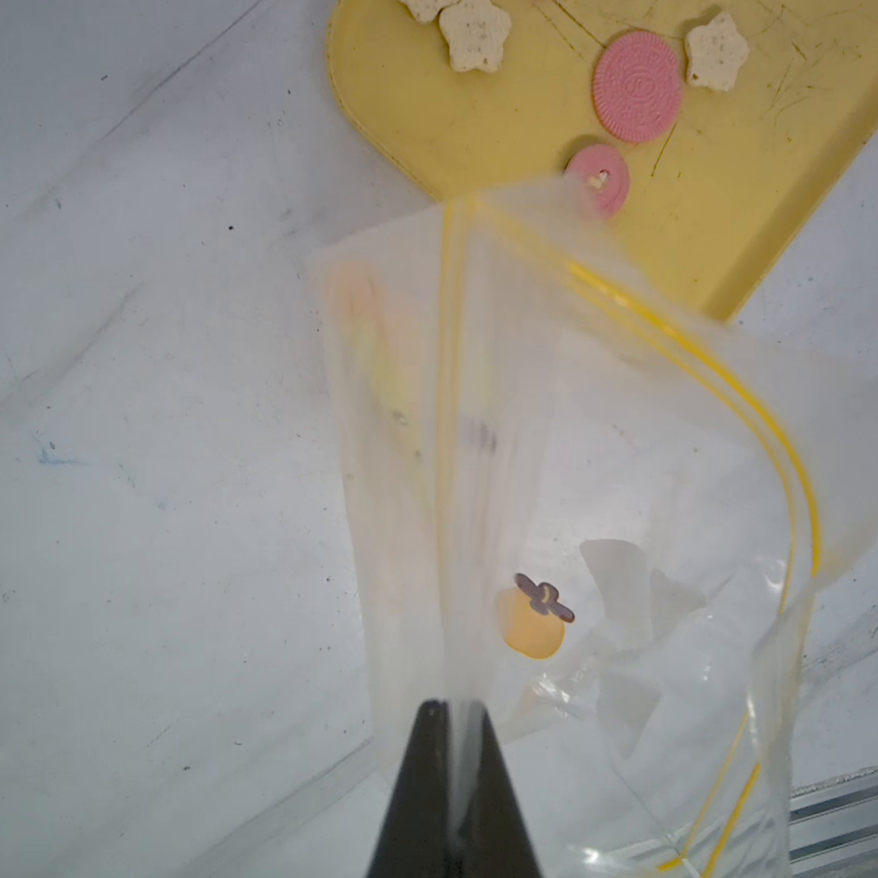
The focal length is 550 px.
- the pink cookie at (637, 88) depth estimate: 24.9 centimeters.
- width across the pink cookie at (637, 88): 4.1 centimeters.
